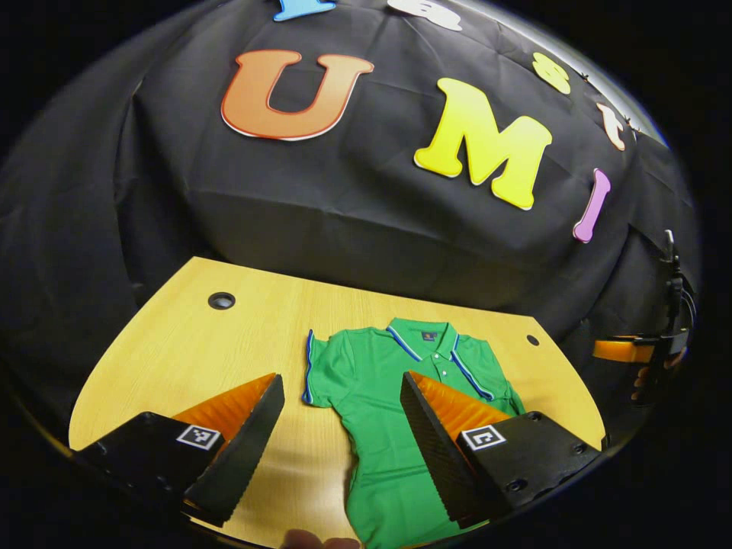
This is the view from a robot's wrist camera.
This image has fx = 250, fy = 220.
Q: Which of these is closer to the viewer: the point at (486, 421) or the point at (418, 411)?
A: the point at (486, 421)
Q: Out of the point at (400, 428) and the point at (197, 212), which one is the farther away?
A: the point at (197, 212)
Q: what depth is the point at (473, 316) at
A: about 0.632 m
